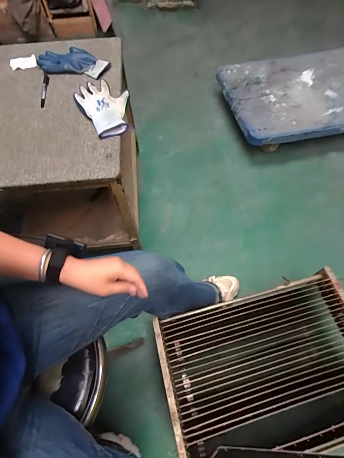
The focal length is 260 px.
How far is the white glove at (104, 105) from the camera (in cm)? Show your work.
Edges: (101, 79), (101, 139)
Physical size ≈ 15.9 cm
Size in the image = 139 − 79 = 60 px
Distance = focal length × physical size ÷ size in the image = 260 × 15.9 ÷ 60 = 68.9 cm
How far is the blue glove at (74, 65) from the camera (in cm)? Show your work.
Edges: (38, 57), (111, 65)
Physical size ≈ 22.6 cm
Size in the image = √((111 − 38)² + (65 − 57)²) = 73 px
Distance = focal length × physical size ÷ size in the image = 260 × 22.6 ÷ 73 = 80.5 cm
